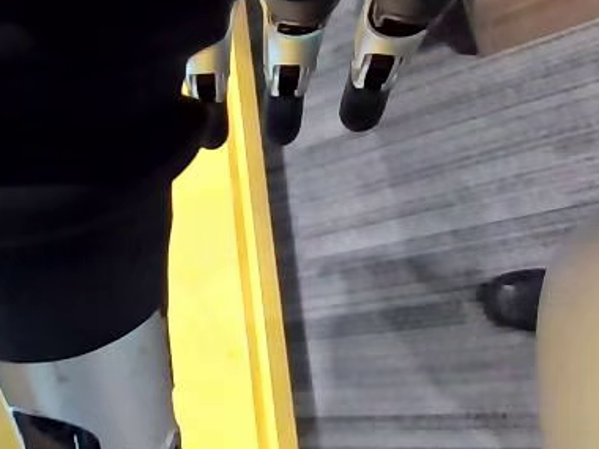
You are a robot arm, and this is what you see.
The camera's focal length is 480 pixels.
The camera sees pixel (x=270, y=304) at a depth of 60.9cm.
The camera sees pixel (x=112, y=306) at a depth of 6.4cm.
The camera sees pixel (x=350, y=429) at a depth of 63.0cm.
The camera sees pixel (x=432, y=334) at a depth of 61.8cm.
The camera sees pixel (x=130, y=427) at a depth of 7.6cm.
